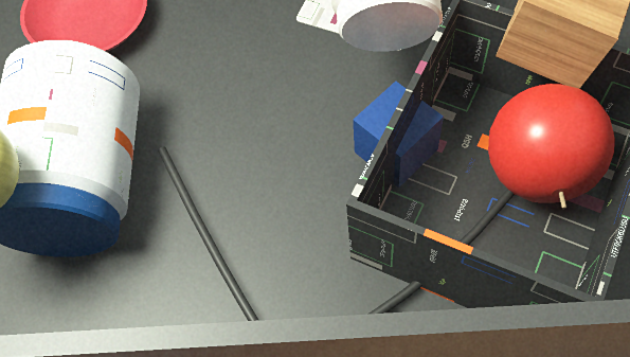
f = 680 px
Prompt: need distance the surface at (381, 252) to the bowl near (85, 5)
Reply in plain English.
Response: From the surface at (381, 252) to the bowl near (85, 5) it is 31.6 centimetres.

Prompt: Find the depth of the bowl near (85, 5). Reply in plain English.
Response: Measured from the camera, the bowl near (85, 5) is 54.6 centimetres away.

Prompt: Please compute the straight-line distance between the bin near (474, 188) and the cube near (413, 140). Reply in plain English.
Response: The actual distance between the bin near (474, 188) and the cube near (413, 140) is close to 6.0 centimetres.

Prompt: distance camera the bin near (474, 188)
Reply in plain English.
Response: The depth of the bin near (474, 188) is 44.7 centimetres.

Prompt: How far is the cube near (413, 140) from where the picture was taken? Reply in plain English.
Response: The cube near (413, 140) is at a depth of 42.1 centimetres.

Prompt: If you stretched a string from the surface at (286, 86) straight to the surface at (438, 7), how long would it be? Reply in plain English.
Response: The surface at (286, 86) and the surface at (438, 7) are 14.1 centimetres apart.

